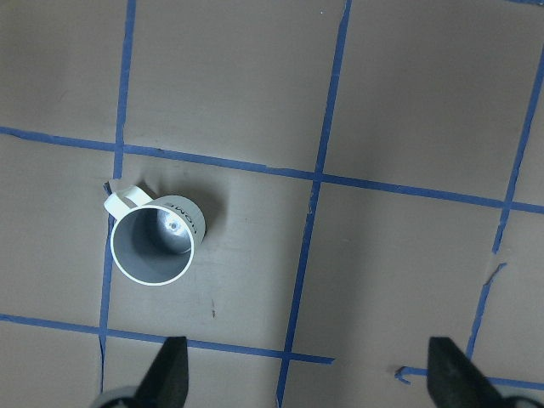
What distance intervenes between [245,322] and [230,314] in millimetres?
22

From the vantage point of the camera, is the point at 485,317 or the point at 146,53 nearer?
the point at 146,53

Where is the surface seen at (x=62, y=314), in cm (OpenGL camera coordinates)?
(-27.3, -14.0, -50.8)

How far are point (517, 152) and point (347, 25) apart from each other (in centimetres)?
25.8

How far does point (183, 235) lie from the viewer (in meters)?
0.49

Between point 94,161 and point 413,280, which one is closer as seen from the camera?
point 94,161

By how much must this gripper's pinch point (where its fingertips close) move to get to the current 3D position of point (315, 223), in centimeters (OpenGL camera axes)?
(4.0, 3.6, -33.3)

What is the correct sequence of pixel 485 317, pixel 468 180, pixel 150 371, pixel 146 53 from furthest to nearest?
pixel 485 317
pixel 468 180
pixel 146 53
pixel 150 371

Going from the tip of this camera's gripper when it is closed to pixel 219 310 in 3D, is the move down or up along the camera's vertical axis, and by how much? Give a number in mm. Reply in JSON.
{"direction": "down", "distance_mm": 79}

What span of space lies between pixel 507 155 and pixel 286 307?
33.3 centimetres

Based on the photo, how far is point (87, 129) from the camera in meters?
0.47

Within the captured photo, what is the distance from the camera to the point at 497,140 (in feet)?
1.57

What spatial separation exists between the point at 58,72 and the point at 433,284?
527 millimetres

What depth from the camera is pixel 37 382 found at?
52.3 cm

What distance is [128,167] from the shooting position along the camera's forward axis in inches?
18.83

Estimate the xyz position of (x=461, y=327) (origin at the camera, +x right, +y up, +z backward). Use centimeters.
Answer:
(24.7, -16.2, -52.1)

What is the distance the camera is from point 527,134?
47.9 cm

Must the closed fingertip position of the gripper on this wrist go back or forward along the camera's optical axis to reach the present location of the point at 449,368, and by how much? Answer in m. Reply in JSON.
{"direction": "back", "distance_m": 0.033}

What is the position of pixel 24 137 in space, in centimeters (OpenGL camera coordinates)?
(-29.8, 8.2, -46.9)

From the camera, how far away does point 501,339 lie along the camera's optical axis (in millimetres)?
526

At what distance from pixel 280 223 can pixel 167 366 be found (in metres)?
0.37

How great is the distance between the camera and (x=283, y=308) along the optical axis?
1.680 feet

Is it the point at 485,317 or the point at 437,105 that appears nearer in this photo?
the point at 437,105

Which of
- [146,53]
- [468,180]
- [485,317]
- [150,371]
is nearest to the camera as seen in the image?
[150,371]

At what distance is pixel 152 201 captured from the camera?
16.93 inches

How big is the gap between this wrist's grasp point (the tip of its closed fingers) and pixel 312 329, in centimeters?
37.5

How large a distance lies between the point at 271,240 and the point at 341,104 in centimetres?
18.7
